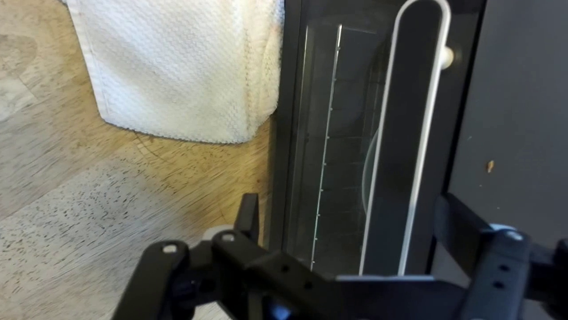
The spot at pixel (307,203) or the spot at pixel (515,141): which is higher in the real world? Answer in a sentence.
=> The spot at pixel (515,141) is higher.
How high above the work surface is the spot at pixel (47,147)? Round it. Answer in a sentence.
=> It's 0.00 meters up.
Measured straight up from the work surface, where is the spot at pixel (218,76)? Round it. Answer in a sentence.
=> Its height is 0.02 meters.
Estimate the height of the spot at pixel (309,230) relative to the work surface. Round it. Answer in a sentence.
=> It's 0.05 meters up.
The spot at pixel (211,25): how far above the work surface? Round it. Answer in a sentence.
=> Its height is 0.02 meters.
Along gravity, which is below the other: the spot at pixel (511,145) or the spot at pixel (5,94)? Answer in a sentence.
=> The spot at pixel (5,94) is lower.
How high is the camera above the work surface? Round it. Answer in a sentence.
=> It's 0.32 meters up.
